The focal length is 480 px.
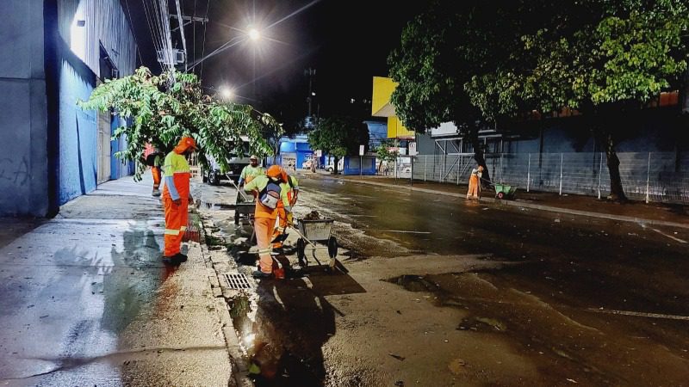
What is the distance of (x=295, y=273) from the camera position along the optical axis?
696cm

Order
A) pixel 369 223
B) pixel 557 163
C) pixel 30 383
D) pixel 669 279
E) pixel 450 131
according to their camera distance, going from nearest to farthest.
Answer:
pixel 30 383, pixel 669 279, pixel 369 223, pixel 557 163, pixel 450 131

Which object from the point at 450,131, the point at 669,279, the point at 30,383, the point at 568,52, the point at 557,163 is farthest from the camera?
the point at 450,131

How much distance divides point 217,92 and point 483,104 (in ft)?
67.3

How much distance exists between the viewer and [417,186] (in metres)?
29.6

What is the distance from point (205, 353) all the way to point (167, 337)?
0.52 metres

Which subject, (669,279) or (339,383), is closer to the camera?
(339,383)

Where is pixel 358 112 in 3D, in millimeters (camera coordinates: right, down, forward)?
(1406, -8050, 47875)

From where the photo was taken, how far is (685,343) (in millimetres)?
4668

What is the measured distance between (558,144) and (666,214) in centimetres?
973

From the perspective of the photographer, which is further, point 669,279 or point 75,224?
point 75,224

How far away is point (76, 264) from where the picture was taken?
651cm

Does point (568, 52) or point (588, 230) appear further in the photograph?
point (568, 52)

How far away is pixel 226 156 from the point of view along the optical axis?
10.2 meters

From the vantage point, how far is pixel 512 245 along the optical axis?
9.65 metres

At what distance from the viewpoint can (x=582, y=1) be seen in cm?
1549

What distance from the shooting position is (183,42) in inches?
774

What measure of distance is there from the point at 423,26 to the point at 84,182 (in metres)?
16.3

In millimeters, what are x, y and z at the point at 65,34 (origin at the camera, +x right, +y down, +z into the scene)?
(-7245, -4132, 12586)

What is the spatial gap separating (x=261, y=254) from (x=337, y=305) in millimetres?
1622

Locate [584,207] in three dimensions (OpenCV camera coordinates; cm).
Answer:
(864, 51, 1744)

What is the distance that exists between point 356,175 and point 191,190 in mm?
26214

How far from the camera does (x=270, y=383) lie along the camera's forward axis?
3635 mm
